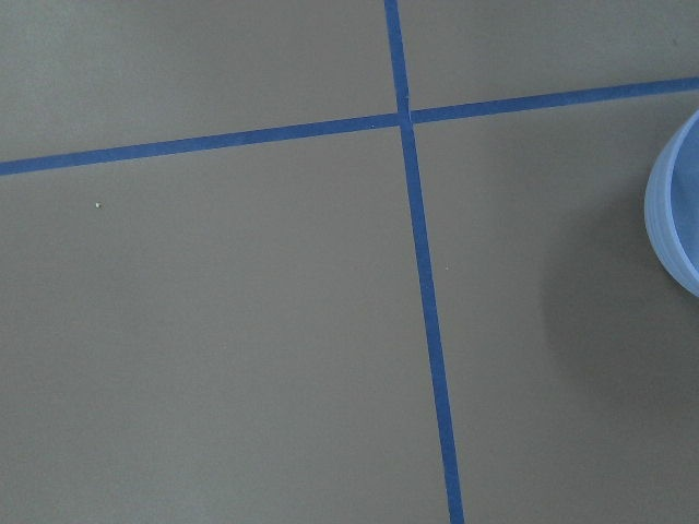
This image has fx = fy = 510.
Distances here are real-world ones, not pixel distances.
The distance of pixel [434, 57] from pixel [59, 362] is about 0.356 m.
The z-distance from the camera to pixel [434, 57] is 0.375 m.
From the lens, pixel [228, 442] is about 0.366 m away.
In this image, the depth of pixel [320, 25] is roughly 0.378 m.
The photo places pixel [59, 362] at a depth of 0.371 m.
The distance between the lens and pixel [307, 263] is 0.370 m.
